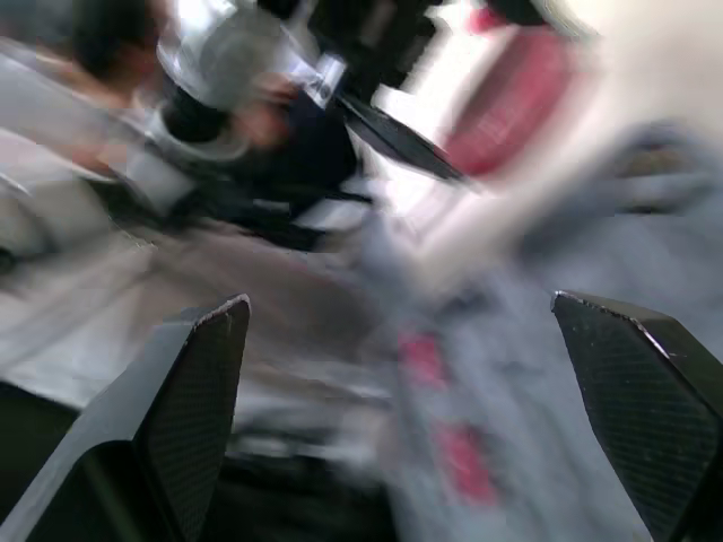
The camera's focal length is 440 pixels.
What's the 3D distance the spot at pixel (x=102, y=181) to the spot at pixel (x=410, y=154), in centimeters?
24.6 cm
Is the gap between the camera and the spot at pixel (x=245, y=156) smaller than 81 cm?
Yes
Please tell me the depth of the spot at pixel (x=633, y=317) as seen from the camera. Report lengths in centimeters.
7.4 cm
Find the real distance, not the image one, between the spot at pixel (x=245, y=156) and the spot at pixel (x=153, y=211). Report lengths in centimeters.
8.5 cm
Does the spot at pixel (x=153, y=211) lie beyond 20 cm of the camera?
Yes
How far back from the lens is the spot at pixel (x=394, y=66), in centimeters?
21.3 cm
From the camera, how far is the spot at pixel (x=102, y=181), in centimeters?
32.1 cm
